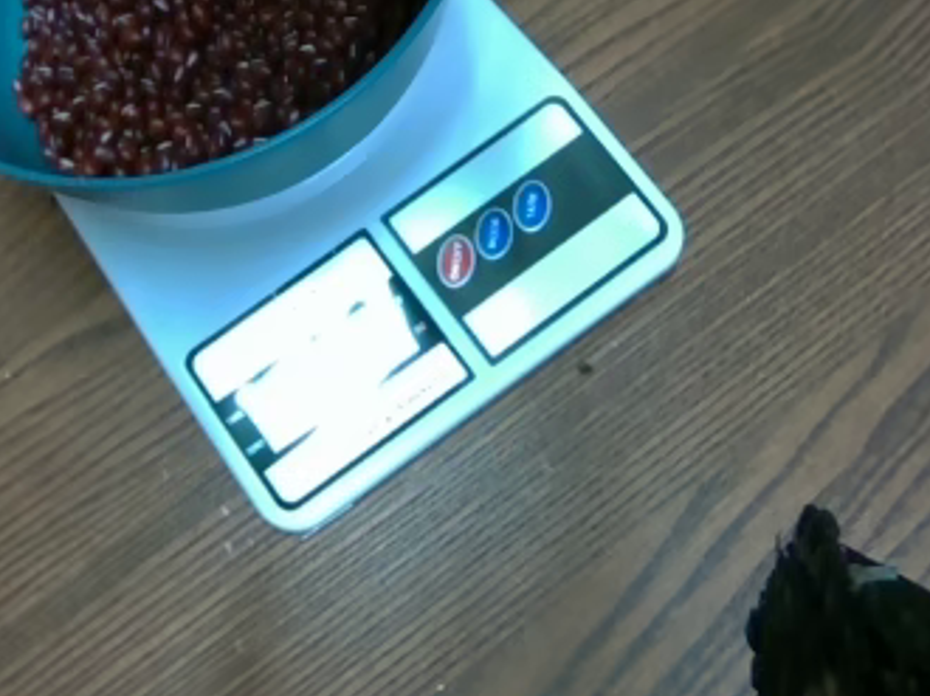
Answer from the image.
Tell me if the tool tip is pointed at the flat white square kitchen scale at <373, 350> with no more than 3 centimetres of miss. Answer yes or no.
No.
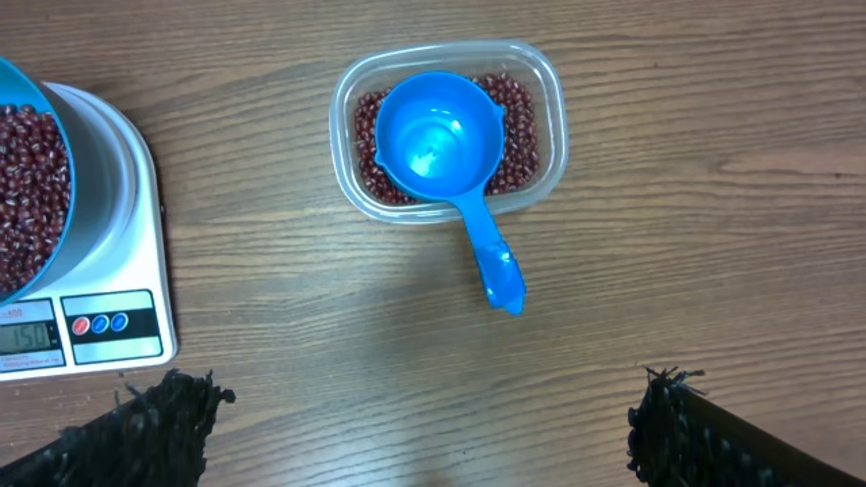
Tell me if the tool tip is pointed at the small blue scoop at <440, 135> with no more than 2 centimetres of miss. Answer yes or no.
Yes.
